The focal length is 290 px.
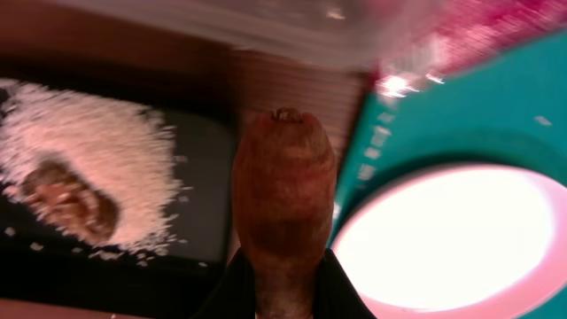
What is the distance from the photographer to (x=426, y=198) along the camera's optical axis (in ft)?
0.67

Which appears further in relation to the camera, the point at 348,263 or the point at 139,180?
the point at 348,263

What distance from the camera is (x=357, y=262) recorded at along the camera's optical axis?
0.782 ft

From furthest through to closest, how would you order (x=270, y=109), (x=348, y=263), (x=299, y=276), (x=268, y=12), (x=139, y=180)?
(x=348, y=263) > (x=139, y=180) > (x=270, y=109) > (x=268, y=12) > (x=299, y=276)

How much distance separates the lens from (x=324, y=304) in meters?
0.07

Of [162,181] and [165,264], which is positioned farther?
[165,264]

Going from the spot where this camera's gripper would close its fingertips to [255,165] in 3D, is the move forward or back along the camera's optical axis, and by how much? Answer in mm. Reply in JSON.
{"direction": "back", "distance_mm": 27}

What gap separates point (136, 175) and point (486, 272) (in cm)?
29.6

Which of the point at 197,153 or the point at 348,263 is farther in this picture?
the point at 348,263

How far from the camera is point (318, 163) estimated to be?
6.6 cm

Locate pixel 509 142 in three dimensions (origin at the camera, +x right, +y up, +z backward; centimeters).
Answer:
(14.9, 1.2, -18.8)

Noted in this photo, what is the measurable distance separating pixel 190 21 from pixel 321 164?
137 mm

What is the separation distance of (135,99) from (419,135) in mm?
185

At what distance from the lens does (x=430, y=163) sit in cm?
19.7

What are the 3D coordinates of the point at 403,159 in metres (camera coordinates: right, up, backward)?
(0.081, 0.001, -0.196)

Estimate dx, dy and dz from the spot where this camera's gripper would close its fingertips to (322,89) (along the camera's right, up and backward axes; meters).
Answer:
(0.024, 0.078, -0.082)

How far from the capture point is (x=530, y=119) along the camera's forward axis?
0.18 meters

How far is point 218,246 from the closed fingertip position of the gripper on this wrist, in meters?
0.17

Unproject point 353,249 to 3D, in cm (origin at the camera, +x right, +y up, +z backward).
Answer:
(5.5, -7.1, -22.9)

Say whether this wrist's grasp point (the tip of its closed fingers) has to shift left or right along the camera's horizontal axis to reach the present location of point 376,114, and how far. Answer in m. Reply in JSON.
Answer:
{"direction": "right", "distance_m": 0.059}

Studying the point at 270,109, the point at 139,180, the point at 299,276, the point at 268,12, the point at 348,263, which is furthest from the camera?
the point at 348,263

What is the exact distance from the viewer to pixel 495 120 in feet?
0.59

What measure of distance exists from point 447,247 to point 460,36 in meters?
0.17

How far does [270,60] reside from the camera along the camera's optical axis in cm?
17.0

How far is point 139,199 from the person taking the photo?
22.0cm

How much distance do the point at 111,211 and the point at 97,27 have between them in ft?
0.44

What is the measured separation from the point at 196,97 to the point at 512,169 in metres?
0.20
